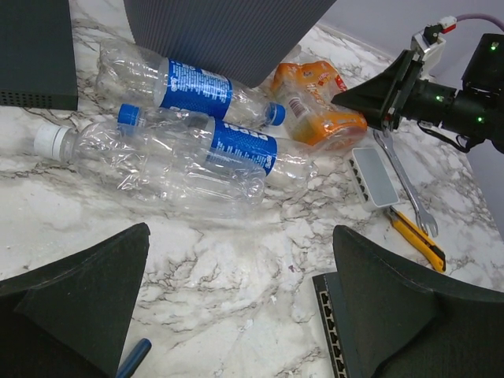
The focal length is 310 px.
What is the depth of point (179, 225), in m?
0.33
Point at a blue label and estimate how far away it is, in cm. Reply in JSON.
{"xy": [194, 90], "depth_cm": 34.3}
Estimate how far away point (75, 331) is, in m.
0.09
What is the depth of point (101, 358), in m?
0.10
